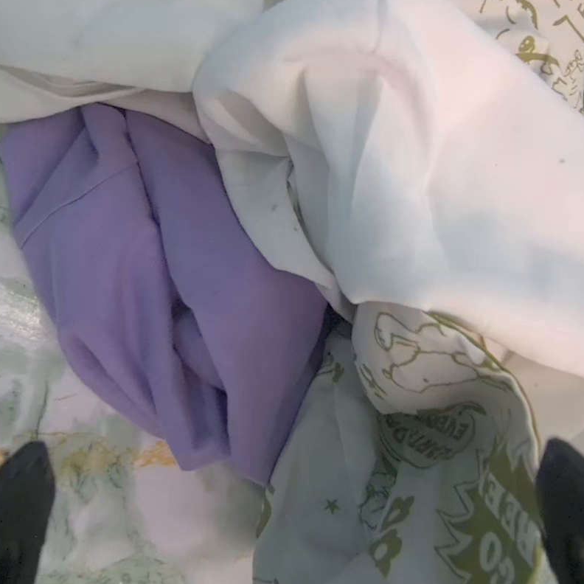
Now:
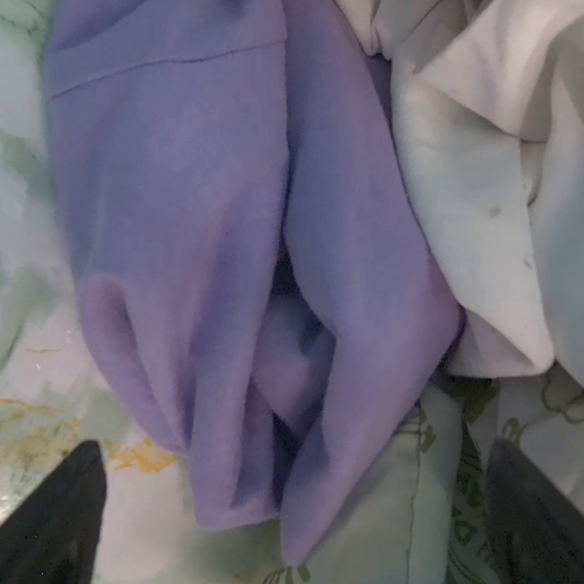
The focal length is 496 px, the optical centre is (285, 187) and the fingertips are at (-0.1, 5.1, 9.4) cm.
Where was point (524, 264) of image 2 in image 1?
[295, 230]
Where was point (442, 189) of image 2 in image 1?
[248, 207]
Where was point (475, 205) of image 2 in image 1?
[263, 208]
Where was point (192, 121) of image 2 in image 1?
[86, 229]
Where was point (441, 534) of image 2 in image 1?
[366, 435]
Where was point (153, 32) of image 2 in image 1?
[54, 193]
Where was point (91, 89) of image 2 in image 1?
[35, 236]
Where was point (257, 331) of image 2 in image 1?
[169, 331]
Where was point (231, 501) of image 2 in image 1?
[192, 445]
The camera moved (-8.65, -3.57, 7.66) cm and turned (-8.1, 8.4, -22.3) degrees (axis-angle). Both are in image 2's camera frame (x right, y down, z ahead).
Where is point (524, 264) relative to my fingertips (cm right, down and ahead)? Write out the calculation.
Same point in image 1: (295, 230)
Lens distortion: small
Corrected for the turn = (295, 230) rotated by (8.1, -8.4, 22.3) degrees = (220, 148)
Parallax in x = 220 - 524 = -304 px
Pixels from centre = 220 - 285 = -65 px
Depth = (focal length * move right - pixels from centre * move ahead) / parallax = (496 * (-8.65) - (-65) * 7.66) / (-304) = (-4290.4 - (-497.9)) / (-304) = -3792.5 / (-304) = 12.5 cm
Right of the camera = (x - centre x) * depth / focal length = (524 - 285) * 12.5 / 496 = 6.0 cm
Down from the camera = (y - centre y) * depth / focal length = (264 - 187) * 12.5 / 496 = 1.9 cm
From the fingertips = (right, down, depth) - fingertips = (6.0, 1.9, 12.5) - (-0.1, 5.1, 9.4) = (6.1, -3.2, 3.1) cm
If I closed now, would that point be between the fingertips? no
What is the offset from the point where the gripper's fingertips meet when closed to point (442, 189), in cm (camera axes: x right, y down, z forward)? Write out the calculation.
Same point in image 1: (248, 207)
Lens distortion: small
Corrected for the turn = (248, 207) rotated by (8.1, -8.4, 22.3) degrees = (184, 108)
Parallax in x = 184 - 442 = -258 px
Pixels from centre = 184 - 285 = -101 px
Depth = (focal length * move right - pixels from centre * move ahead) / parallax = (496 * (-8.65) - (-101) * 7.66) / (-258) = (-4290.4 - (-773.66)) / (-258) = -3516.74 / (-258) = 13.6 cm
Right of the camera = (x - centre x) * depth / focal length = (442 - 285) * 13.6 / 496 = 4.3 cm
Down from the camera = (y - centre y) * depth / focal length = (189 - 187) * 13.6 / 496 = 0.1 cm
From the fingertips = (right, down, depth) - fingertips = (4.3, 0.1, 13.6) - (-0.1, 5.1, 9.4) = (4.4, -5.0, 4.2) cm
If I closed now, would that point be between the fingertips? no
